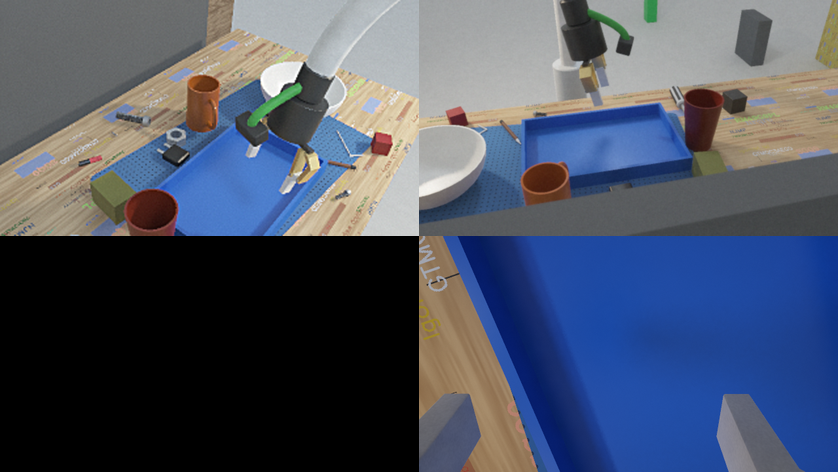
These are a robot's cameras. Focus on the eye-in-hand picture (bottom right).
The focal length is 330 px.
### Tell me the distance from the viewpoint to the tray near x=660, y=343. Answer in cm.
19.6 cm.

### Tell me the distance from the viewpoint to pixel x=499, y=264. Answer in cm.
18.0 cm.

### Tell me the distance from the viewpoint to pixel x=798, y=394. Answer in cm.
20.9 cm.

### Tell me the distance from the viewpoint to pixel x=442, y=379. Answer in cm.
19.8 cm.

### Tell me the distance from the viewpoint to pixel x=568, y=336. Answer in cm.
19.2 cm.

### Tell me the distance from the viewpoint to pixel x=707, y=411. Answer in cm.
20.8 cm.

